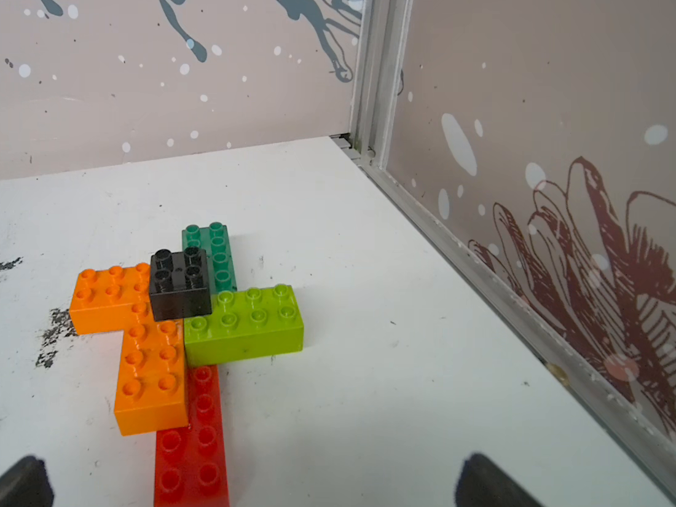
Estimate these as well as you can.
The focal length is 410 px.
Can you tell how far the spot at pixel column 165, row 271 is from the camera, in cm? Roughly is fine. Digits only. 21
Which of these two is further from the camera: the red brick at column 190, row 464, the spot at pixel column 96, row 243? spot at pixel column 96, row 243
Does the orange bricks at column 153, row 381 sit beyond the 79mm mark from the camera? Yes
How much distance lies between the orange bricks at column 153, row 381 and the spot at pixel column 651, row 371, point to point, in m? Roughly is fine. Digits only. 0.30
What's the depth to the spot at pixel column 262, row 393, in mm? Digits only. 233
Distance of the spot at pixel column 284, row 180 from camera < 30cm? No
